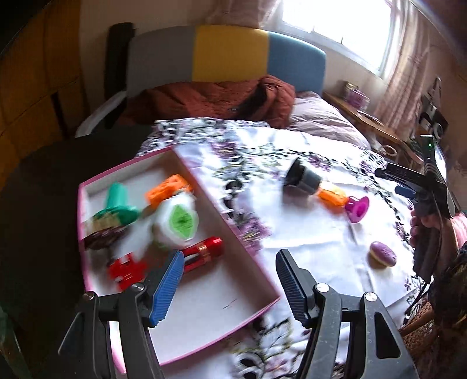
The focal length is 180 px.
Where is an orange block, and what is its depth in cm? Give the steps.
Pixel: (166, 186)
Edge pixels: (146, 200), (186, 180)
Size in the image = √((186 − 146)² + (200 − 180)²) = 45 px
Real size ≈ 6.6 cm
Distance from the camera = focal length × real size ÷ size in the image = 180 × 6.6 ÷ 45 = 26.4 cm
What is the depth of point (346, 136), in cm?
57.2
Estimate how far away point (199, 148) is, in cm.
36.0
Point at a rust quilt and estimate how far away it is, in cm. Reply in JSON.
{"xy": [216, 98], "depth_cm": 64.8}
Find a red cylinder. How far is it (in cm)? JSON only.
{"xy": [204, 248], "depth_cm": 19.6}
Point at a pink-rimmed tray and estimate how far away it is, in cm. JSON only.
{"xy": [233, 277], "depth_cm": 20.3}
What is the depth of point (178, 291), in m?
0.185
